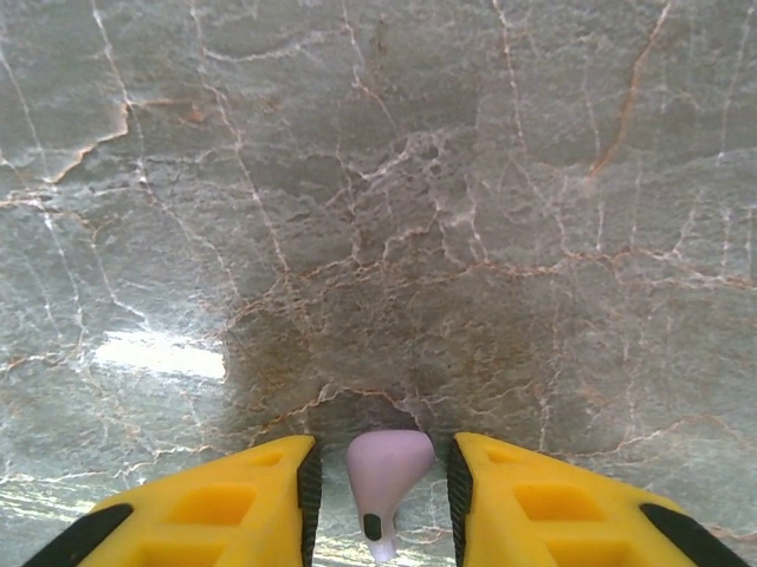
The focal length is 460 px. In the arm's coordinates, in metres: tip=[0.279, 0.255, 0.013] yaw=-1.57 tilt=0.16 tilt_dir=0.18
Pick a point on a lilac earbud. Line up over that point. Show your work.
Lilac earbud: pixel (387, 461)
Where the gripper would land: (385, 453)
Offset right in the image: about 0.000 m
Offset up in the image: about 0.003 m
Image right, in the arm's axes = (cos(yaw), sin(yaw)) = (cos(-1.57), sin(-1.57)) = (0.001, -1.000)
Image up, in the arm's axes = (-sin(yaw), cos(yaw)) = (1.000, 0.001)
Move = offset right * image right + offset up * image up = 0.000 * (0.001, -1.000) + 0.003 * (1.000, 0.001) = (0.003, 0.000) m
New position = tip + move = (0.279, 0.255) + (0.003, 0.000) = (0.282, 0.255) m
Length of the move = sqrt(0.003^2 + 0.000^2) = 0.003 m
Lined up before moving (within 0.02 m)? 0.003 < 0.02, so yes
